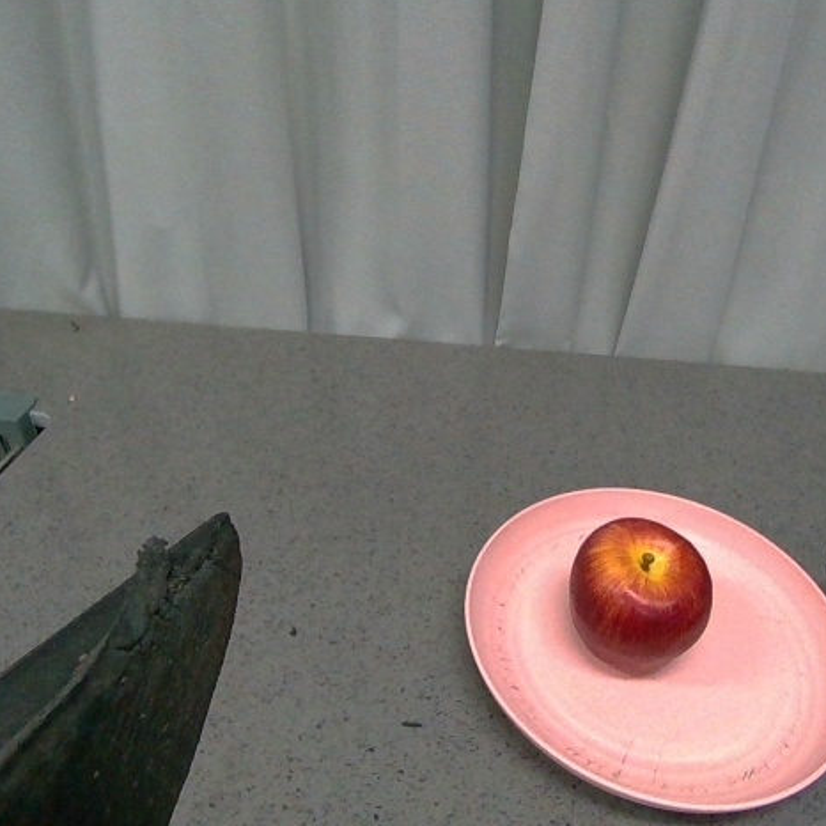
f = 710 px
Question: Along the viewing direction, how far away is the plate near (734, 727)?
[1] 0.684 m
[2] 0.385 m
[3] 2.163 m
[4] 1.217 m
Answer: 2

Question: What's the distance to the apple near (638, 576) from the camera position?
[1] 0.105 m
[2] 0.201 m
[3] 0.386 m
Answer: 3

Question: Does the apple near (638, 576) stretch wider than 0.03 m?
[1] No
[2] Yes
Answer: 2

